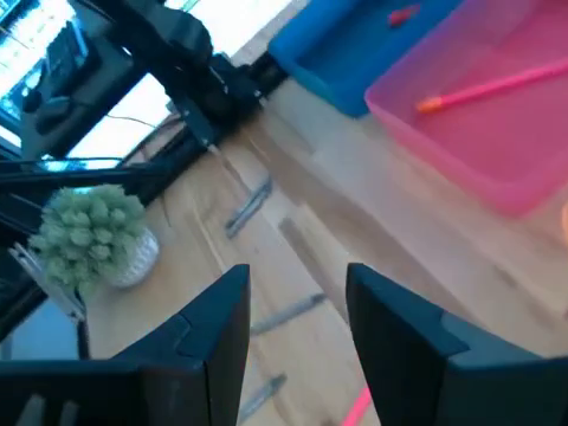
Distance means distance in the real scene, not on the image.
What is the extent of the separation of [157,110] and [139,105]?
0.092m

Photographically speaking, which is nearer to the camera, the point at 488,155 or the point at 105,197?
the point at 488,155

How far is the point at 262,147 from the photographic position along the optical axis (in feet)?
1.824

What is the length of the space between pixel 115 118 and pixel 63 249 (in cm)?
52.5

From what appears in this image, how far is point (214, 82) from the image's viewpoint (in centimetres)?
56.2

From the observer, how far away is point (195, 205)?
1.857 ft

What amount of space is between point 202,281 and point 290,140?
225 millimetres

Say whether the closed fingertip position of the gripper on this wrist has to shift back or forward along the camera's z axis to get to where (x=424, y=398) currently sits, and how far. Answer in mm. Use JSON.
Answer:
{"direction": "back", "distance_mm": 44}

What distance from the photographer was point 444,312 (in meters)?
0.076

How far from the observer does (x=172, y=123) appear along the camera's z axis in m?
0.720

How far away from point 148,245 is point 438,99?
40.8cm

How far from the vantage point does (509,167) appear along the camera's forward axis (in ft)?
1.189

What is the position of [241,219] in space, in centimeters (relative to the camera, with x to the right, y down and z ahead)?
(-5.6, 0.8, 50.2)

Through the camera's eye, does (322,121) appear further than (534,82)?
Yes

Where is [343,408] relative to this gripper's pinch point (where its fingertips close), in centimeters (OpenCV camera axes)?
(4.4, 14.7, 21.5)

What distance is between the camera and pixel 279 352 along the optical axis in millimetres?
379

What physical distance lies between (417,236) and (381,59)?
0.705ft

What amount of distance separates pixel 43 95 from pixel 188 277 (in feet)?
2.463

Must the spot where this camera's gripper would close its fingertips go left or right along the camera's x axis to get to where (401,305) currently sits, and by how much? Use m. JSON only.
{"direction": "right", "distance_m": 0.018}

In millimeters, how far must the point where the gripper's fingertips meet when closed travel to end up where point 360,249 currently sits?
296

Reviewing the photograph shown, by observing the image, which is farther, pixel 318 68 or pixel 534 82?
pixel 318 68

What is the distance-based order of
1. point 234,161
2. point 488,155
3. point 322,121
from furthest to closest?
point 234,161, point 322,121, point 488,155

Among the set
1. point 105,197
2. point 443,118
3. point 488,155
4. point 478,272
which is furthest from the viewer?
point 105,197

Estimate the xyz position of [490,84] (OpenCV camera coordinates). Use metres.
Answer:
(0.219, -0.137, 0.416)

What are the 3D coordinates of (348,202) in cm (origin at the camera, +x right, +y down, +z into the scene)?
(7.1, -1.1, 43.2)

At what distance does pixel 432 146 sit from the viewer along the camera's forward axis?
0.366 m

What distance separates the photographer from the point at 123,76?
867 mm
